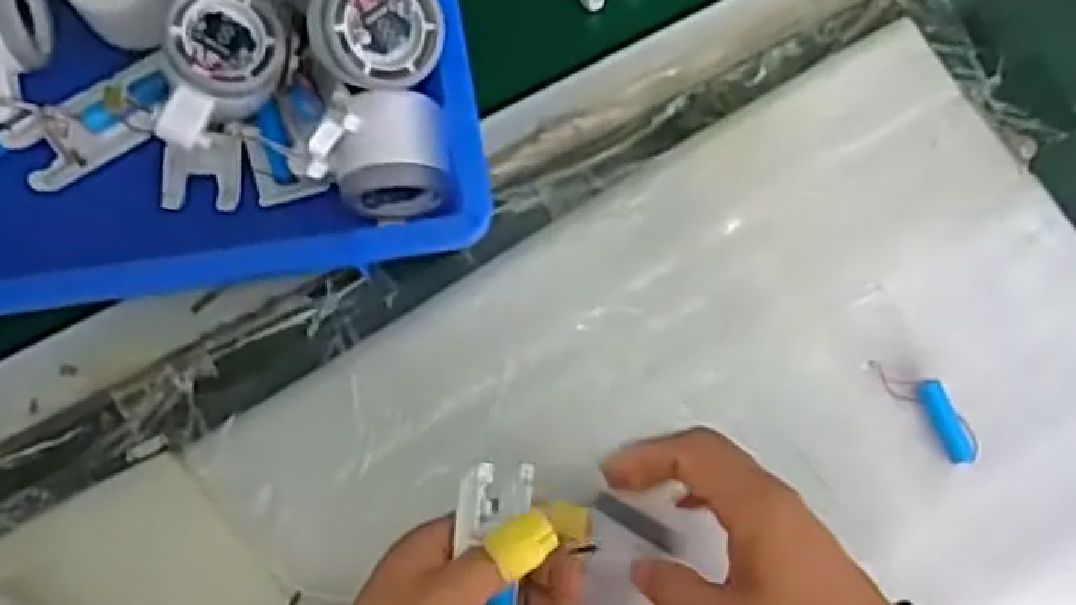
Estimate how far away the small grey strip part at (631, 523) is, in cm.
52.7
